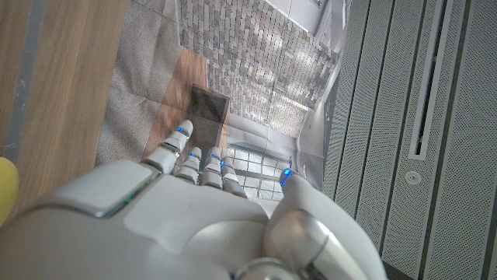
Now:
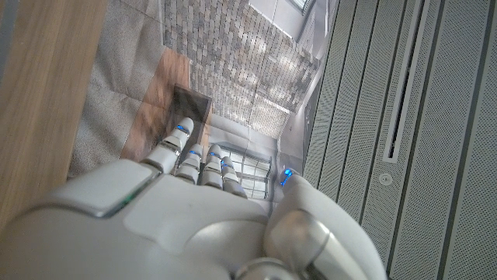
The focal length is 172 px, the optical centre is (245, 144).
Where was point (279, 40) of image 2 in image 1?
[296, 35]
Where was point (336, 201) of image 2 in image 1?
[357, 200]
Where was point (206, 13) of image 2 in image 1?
[222, 11]
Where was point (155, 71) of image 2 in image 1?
[173, 73]
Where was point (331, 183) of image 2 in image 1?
[351, 183]
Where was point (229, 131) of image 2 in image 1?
[248, 131]
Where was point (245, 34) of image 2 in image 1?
[261, 30]
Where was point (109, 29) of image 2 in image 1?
[128, 32]
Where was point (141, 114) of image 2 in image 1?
[160, 116]
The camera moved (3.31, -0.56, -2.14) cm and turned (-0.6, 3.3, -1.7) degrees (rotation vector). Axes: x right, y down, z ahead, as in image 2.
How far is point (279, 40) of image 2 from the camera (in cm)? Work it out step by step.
Same point in image 1: (296, 35)
Lens distortion: small, but non-square pixels can throw off triangulation
Depth by eye ≈ 71.6 cm
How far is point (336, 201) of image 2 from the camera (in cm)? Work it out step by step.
Same point in image 1: (357, 200)
Lens distortion: small
Corrected for the turn = (357, 200) rotated by (0.6, -3.3, 1.7) degrees = (341, 199)
Shift in x = 341 - 336 = 5 px, too small to triangulate
Depth by eye ≈ 139.4 cm
